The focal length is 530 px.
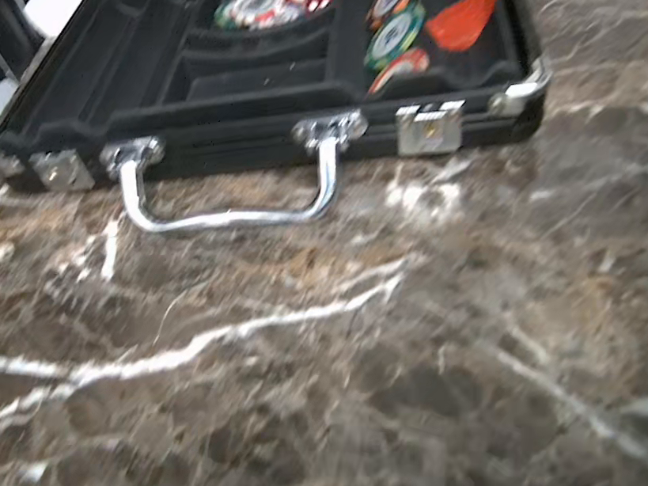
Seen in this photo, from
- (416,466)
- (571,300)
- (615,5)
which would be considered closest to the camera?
(416,466)

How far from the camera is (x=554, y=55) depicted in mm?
304

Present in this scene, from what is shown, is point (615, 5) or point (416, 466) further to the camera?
point (615, 5)

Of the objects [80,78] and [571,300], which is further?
[80,78]

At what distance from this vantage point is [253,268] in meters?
0.245

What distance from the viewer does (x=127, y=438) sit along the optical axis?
0.202 metres

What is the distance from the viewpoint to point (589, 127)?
10.40 inches

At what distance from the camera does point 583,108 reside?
10.76 inches

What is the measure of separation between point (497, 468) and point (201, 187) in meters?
0.193

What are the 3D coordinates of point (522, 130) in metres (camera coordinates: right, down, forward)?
(0.090, -0.048, 0.254)

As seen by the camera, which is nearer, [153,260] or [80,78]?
[153,260]

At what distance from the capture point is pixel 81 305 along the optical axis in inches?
9.84

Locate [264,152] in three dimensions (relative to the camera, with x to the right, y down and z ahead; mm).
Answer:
(-32, -43, 271)

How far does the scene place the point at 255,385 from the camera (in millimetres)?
207

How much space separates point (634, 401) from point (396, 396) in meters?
0.076

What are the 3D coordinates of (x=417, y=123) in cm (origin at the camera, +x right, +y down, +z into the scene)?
(4.1, -5.0, 24.5)

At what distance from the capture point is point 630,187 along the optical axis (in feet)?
0.778

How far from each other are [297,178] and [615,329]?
0.155m

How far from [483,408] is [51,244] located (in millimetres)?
232

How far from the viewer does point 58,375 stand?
0.741 feet

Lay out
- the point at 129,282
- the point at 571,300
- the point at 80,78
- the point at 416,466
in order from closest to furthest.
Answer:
the point at 416,466
the point at 571,300
the point at 129,282
the point at 80,78

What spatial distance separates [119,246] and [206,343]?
8.4 cm

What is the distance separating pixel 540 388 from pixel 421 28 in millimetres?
198
